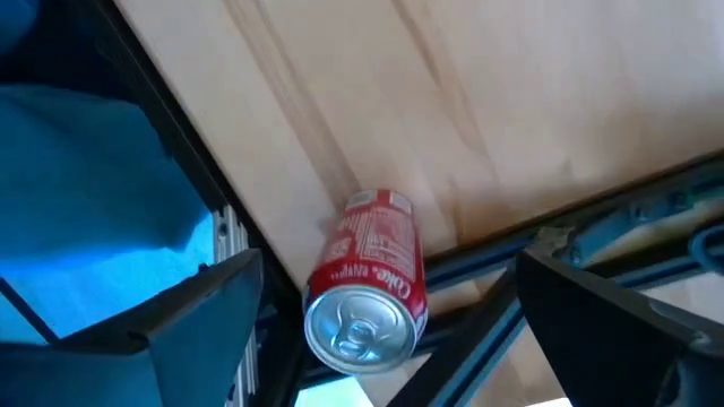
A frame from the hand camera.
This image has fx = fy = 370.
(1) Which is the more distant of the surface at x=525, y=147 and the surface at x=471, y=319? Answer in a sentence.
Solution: The surface at x=525, y=147 is further away.
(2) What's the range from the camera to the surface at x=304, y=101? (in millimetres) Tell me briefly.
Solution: Maybe 253 mm.
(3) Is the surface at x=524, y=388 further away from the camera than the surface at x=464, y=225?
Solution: Yes
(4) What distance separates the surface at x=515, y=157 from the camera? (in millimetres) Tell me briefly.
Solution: Close to 250 mm.
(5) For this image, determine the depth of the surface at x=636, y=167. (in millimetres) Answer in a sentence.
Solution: Its depth is about 241 mm.
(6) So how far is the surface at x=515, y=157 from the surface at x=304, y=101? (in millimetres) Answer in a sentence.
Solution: I get 150 mm.
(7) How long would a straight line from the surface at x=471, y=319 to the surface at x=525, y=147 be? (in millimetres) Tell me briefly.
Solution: roughly 123 mm
